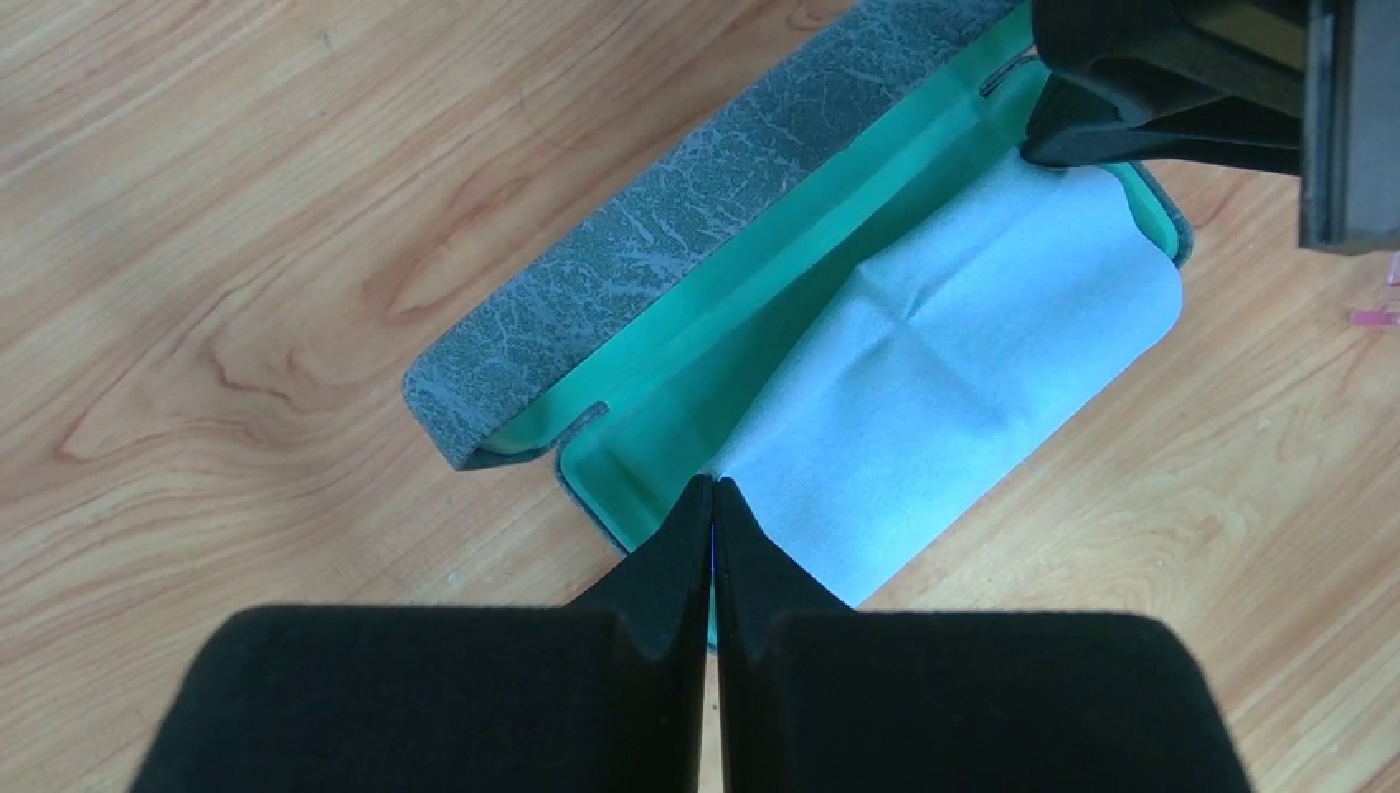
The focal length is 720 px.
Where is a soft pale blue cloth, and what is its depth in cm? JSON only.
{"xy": [984, 326], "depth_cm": 17.3}
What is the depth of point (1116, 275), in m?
0.174
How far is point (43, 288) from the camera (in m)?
0.166
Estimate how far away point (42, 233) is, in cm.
16.5
